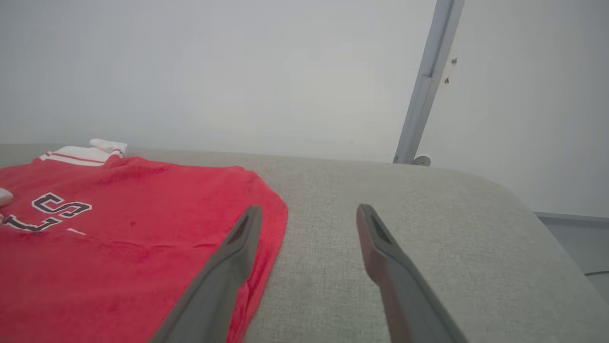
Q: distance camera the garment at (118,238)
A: Maybe 23.1 cm.
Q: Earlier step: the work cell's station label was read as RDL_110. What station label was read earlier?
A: RDL_110
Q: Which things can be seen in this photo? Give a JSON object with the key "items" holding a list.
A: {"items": ["red cloth garment", "grey table surface", "grey metal post", "pale wall", "gripper fingers"]}
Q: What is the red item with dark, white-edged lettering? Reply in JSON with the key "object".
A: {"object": "jersey"}
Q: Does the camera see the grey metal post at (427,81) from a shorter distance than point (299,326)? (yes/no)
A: no
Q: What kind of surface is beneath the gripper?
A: It is a flat, speckled grey tabletop with a rounded corner.
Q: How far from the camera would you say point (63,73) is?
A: Roughly 49.6 cm.
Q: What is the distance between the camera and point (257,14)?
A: Maybe 42.9 cm.
